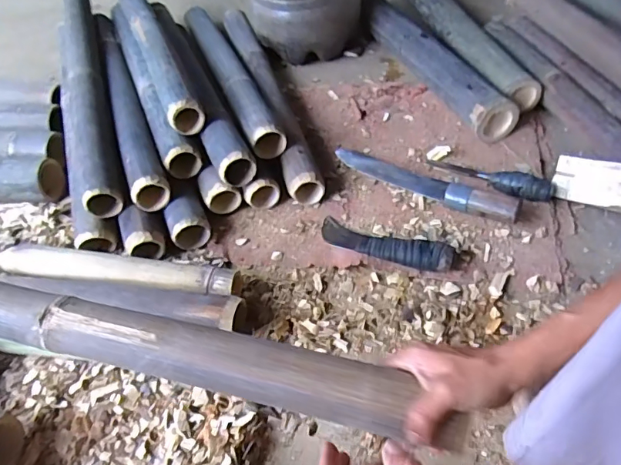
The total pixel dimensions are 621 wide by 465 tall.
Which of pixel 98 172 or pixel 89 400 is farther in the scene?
pixel 98 172

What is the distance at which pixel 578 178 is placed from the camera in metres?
0.701

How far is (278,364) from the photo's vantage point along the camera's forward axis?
406mm

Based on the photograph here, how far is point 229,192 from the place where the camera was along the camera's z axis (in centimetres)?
74.8

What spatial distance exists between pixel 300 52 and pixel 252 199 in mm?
414

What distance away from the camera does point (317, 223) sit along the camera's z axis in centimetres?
75.1

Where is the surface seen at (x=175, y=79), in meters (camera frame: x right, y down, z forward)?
(-0.216, -0.245, 0.766)

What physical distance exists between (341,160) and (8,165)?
54.7 cm

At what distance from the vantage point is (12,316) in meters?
0.447

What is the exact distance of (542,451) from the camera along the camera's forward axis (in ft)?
0.920

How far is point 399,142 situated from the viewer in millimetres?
844

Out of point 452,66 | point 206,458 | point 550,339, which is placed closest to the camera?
point 550,339

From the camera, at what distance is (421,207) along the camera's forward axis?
0.744 m

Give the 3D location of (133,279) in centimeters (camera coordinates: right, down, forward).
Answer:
(-24.1, 6.4, 65.4)

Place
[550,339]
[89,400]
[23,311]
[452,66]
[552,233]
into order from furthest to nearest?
[452,66] > [552,233] > [89,400] > [23,311] > [550,339]

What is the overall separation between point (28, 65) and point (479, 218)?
1.146 meters

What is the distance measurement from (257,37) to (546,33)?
22.73 inches

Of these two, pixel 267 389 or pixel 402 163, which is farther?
pixel 402 163

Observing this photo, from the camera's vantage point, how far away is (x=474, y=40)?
911mm

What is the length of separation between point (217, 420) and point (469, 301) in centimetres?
35.5

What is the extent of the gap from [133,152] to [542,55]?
2.428ft

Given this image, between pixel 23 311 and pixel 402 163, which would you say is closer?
pixel 23 311

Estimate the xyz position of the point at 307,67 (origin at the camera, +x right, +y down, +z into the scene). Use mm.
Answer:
(-6, -357, 1036)
